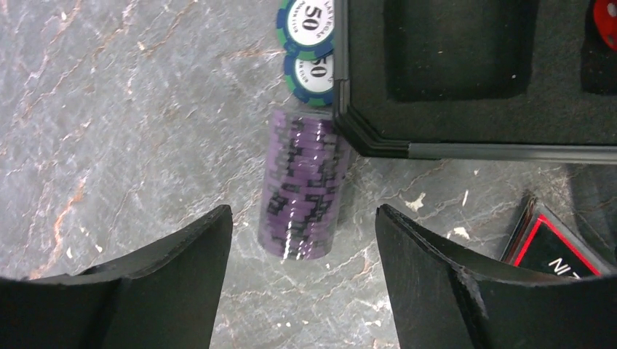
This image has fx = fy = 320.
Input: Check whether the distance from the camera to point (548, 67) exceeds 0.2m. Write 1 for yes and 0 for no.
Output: 0
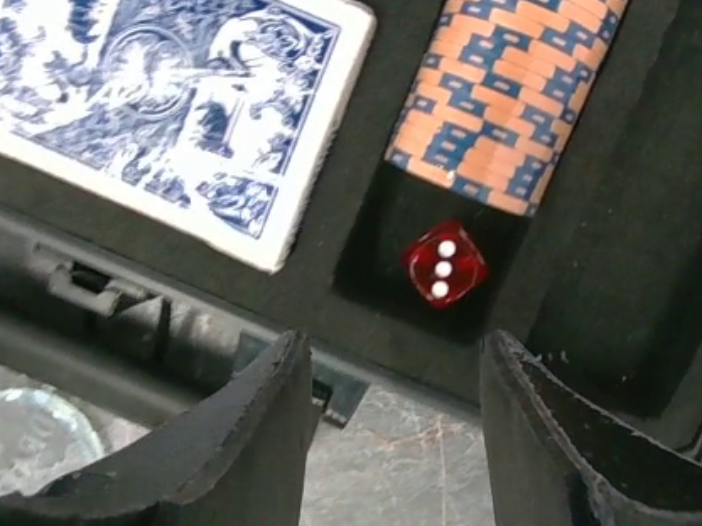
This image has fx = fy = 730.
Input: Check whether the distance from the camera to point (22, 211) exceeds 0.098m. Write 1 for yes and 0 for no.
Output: 1
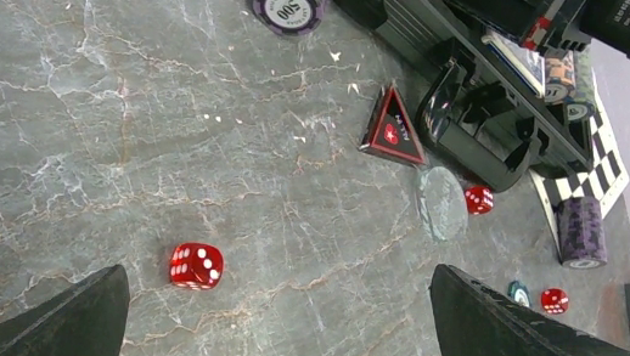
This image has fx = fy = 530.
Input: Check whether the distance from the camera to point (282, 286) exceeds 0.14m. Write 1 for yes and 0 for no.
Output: 1
